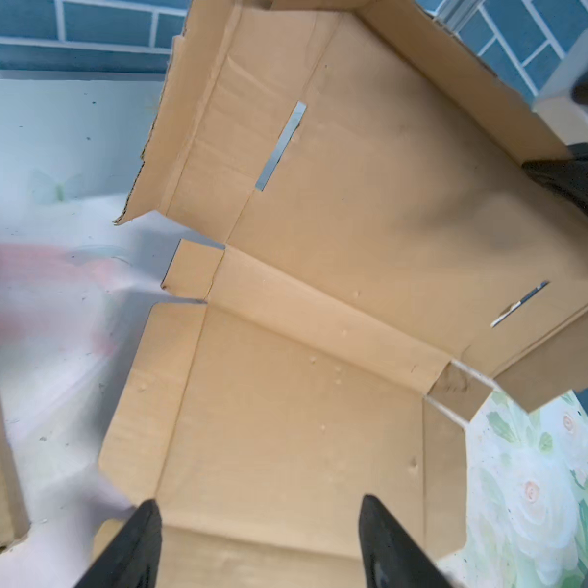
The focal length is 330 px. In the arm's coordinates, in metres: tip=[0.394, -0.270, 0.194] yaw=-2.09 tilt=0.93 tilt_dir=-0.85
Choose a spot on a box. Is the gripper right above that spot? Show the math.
Box: at (301, 399)
Going straight down, the gripper lands at: (158, 488)
Offset right in the picture ≈ 0.119 m
Offset up in the picture ≈ 0.066 m
Picture right, in the arm's axes = (cos(yaw), sin(yaw)) = (cos(-2.09), sin(-2.09)) = (-0.496, -0.868)
Picture up, in the arm's axes = (-sin(yaw), cos(yaw)) = (0.868, -0.496)
Move = offset right · picture right + offset up · picture up = 0.119 · (-0.496, -0.868) + 0.066 · (0.868, -0.496) = (-0.002, -0.136) m
New position = tip + move = (0.394, -0.270) + (-0.002, -0.136) = (0.392, -0.406) m
Length of the move = √((-0.002)² + (-0.136)²) = 0.136 m
Lined up (within 0.02 m)? 0.136 ≥ 0.02, so no
